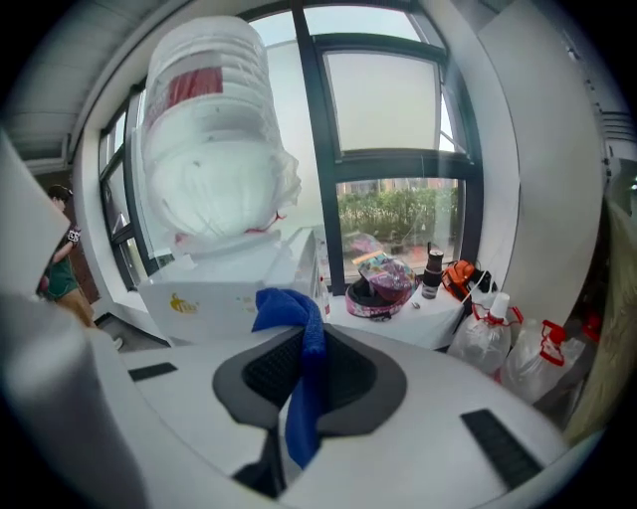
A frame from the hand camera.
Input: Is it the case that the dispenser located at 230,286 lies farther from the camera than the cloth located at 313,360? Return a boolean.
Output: True
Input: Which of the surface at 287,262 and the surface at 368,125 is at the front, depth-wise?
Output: The surface at 287,262.
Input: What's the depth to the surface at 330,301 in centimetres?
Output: 79.9 cm.
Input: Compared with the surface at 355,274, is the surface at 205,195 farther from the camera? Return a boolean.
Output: False
